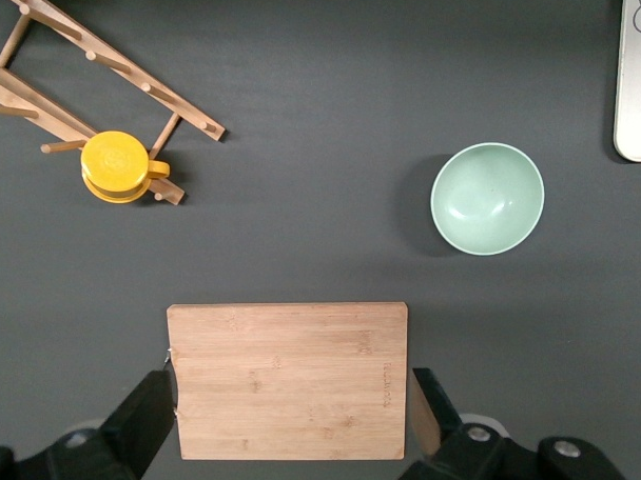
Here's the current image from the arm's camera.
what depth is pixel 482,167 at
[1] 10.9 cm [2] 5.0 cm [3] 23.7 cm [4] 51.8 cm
4
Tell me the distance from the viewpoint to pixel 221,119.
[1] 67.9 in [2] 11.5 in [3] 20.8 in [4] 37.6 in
3
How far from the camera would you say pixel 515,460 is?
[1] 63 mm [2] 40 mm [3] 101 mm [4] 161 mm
3
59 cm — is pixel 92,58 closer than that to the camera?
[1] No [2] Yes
2
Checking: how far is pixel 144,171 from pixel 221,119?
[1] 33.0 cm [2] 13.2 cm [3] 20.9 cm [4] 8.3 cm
2
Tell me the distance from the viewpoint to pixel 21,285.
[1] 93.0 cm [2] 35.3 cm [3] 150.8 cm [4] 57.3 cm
4
